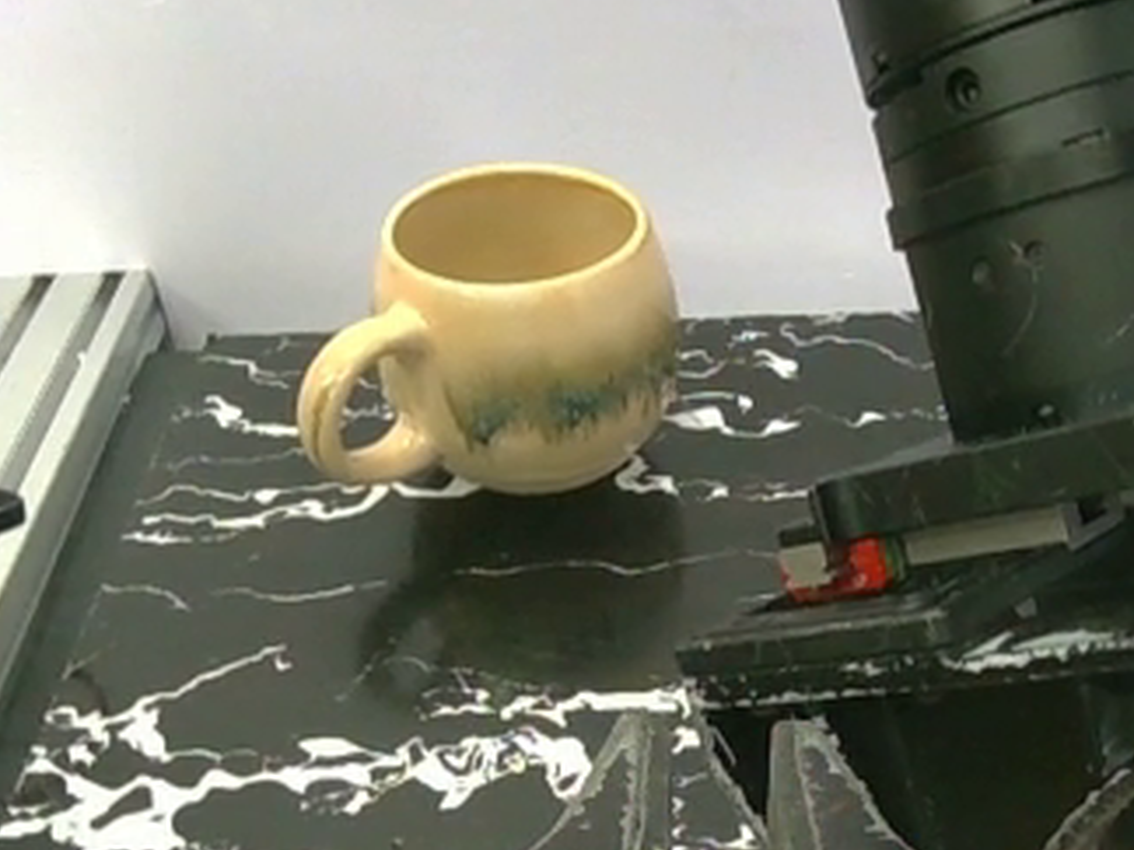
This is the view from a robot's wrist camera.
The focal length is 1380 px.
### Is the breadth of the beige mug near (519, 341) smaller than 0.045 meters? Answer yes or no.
No.

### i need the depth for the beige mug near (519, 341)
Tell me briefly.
Along the camera's viewing axis, the beige mug near (519, 341) is 41.2 centimeters out.

